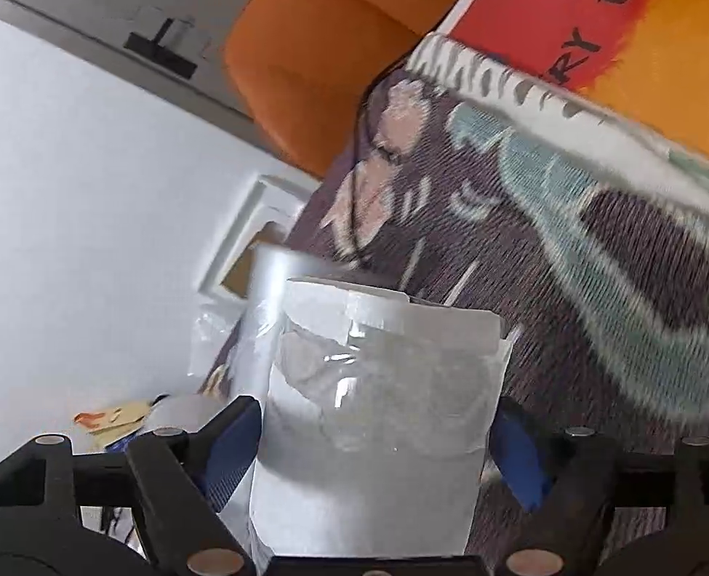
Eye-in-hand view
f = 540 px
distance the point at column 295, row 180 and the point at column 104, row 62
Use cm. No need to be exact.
About 72 cm, straight-line.
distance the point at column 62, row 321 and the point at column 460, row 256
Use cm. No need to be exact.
About 184 cm, straight-line.
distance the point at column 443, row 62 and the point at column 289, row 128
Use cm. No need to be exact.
About 31 cm, straight-line.
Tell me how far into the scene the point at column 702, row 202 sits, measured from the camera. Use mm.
About 156 mm from the camera.
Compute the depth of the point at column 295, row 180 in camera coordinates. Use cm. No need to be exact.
Its depth is about 173 cm.
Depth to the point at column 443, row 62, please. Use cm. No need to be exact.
About 39 cm.
